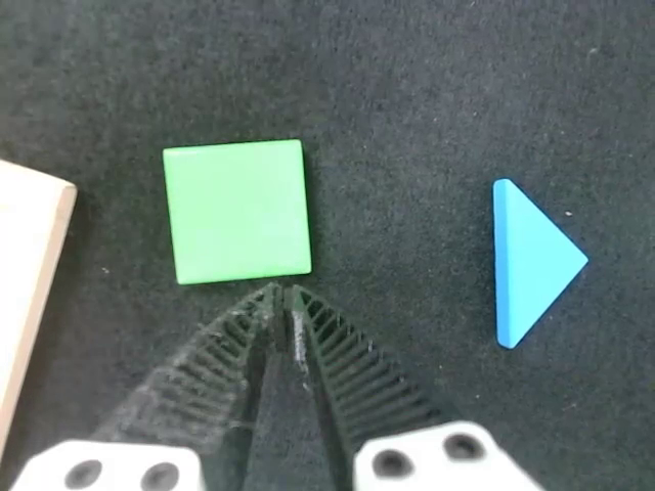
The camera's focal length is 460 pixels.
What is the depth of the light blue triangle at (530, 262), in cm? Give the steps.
Real span ≈ 2.5 cm
Endpoints: (495, 263), (588, 261)
Apparent span = √((588 − 495)² + (263 − 261)²) = 93 px
Depth = focal length × real span / apparent span = 460 × 2.5 / 93 = 12.4 cm
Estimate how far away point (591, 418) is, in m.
0.146
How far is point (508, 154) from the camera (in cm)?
13.6
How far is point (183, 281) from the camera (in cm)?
12.4
